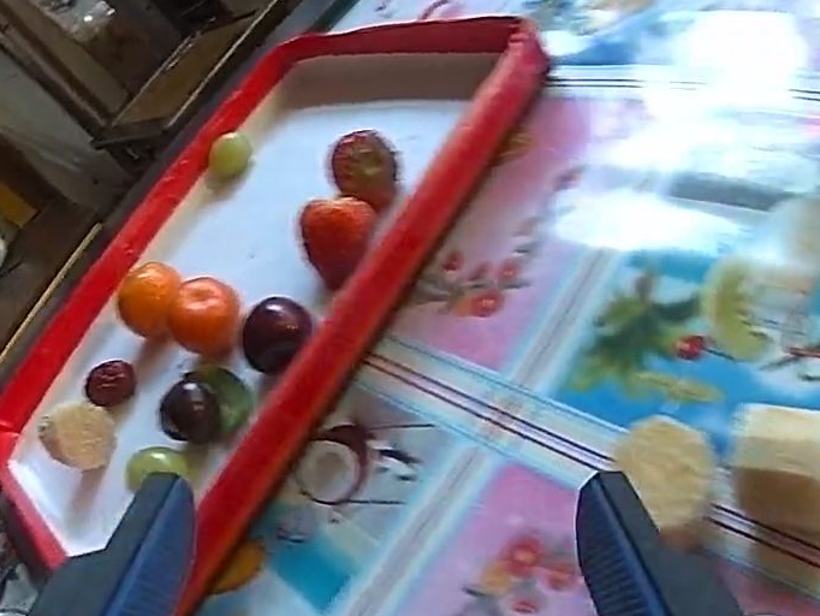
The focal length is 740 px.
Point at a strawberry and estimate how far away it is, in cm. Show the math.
Location: (333, 227)
Opposite edges: (308, 260), (366, 202)
Size in pixels = sqrt((366 - 308)^2 + (260 - 202)^2) = 82 px
Actual size ≈ 3.2 cm
Depth = focal length * actual size / size in pixels = 740 * 3.2 / 82 = 28.9 cm
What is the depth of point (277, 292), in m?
0.318
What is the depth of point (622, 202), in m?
0.243
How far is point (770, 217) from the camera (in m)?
0.204
